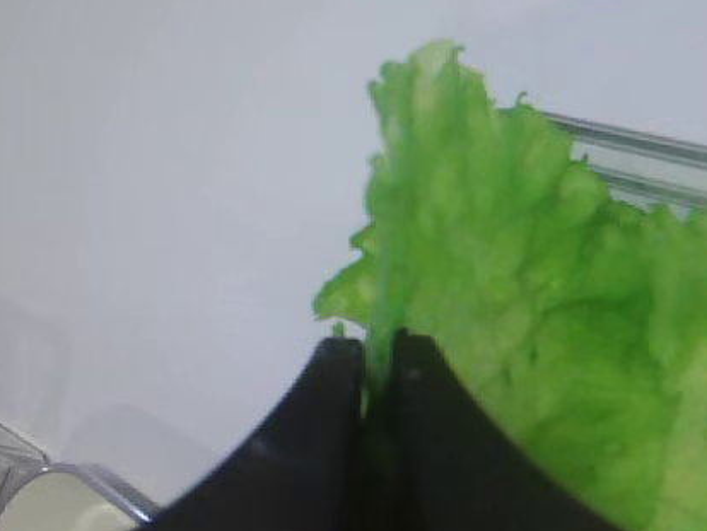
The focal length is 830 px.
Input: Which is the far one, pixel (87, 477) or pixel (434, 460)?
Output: pixel (87, 477)
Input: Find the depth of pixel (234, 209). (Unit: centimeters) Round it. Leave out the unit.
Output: 32
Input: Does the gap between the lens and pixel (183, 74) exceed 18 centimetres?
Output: Yes
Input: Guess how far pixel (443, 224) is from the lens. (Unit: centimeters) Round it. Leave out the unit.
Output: 16
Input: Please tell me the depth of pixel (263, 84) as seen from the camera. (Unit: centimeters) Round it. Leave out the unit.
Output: 33
